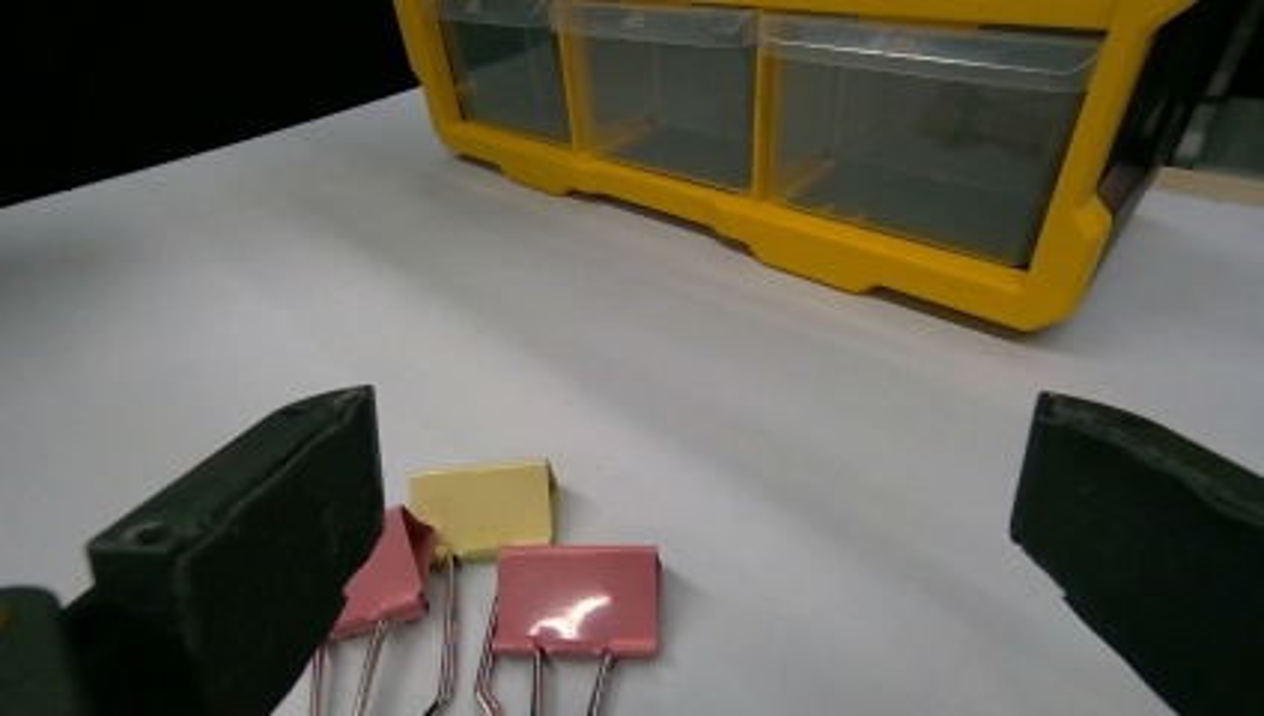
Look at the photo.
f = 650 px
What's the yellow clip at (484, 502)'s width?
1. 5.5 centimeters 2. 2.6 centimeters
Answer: 2.
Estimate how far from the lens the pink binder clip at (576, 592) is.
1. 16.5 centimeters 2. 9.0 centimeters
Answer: 1.
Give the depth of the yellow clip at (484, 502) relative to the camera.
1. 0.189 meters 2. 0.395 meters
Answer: 1.
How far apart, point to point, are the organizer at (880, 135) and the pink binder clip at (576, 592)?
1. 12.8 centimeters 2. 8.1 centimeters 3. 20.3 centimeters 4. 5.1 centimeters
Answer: 3.
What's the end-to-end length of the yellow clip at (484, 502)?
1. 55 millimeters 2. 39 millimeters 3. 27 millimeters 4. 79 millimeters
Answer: 2.
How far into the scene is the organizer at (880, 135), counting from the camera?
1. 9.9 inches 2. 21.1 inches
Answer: 1.
